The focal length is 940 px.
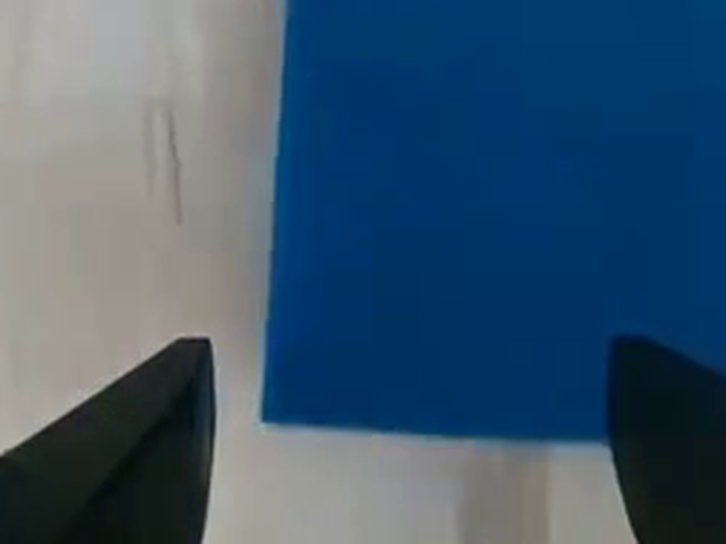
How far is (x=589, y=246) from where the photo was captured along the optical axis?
121 mm

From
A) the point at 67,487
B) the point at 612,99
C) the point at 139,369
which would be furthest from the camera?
the point at 612,99

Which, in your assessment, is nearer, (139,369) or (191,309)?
(139,369)

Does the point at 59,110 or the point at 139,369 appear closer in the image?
the point at 139,369

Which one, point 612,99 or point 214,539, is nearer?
point 612,99

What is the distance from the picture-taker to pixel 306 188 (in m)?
0.117

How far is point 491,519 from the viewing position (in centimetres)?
14.3

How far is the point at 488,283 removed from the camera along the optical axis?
12.1 centimetres

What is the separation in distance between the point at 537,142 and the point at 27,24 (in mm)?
69

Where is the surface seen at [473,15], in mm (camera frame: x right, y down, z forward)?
(14, -32, 114)

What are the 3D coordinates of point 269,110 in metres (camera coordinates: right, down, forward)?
(-0.013, -0.022, 0.127)

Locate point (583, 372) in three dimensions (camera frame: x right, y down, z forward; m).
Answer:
(0.029, 0.013, 0.125)

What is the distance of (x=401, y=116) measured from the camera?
4.56 inches

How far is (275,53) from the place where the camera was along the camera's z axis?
0.125 metres

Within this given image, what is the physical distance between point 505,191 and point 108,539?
0.068 meters

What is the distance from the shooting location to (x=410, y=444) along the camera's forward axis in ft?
0.457

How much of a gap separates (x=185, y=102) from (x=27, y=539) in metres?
0.075

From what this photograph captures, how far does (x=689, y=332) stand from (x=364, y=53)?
0.056 meters

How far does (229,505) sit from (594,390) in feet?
0.181

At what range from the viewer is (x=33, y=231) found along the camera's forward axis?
12.7 centimetres

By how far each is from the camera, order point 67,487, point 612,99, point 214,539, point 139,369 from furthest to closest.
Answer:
point 214,539 → point 612,99 → point 139,369 → point 67,487

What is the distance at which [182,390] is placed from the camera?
91mm

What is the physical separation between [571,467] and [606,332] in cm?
2.8
